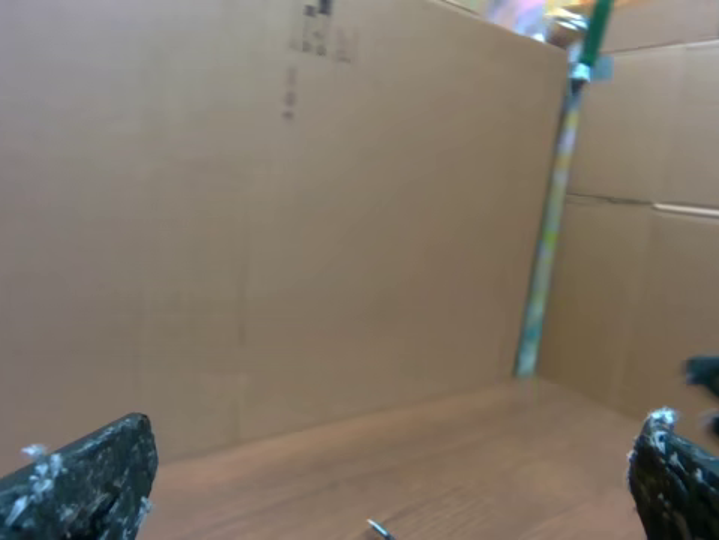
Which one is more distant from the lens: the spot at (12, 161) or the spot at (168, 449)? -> spot at (168, 449)
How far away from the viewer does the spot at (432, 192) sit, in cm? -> 90.8
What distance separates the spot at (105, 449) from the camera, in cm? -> 8.4
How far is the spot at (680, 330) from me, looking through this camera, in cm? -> 89.1
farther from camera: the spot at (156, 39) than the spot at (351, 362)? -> no
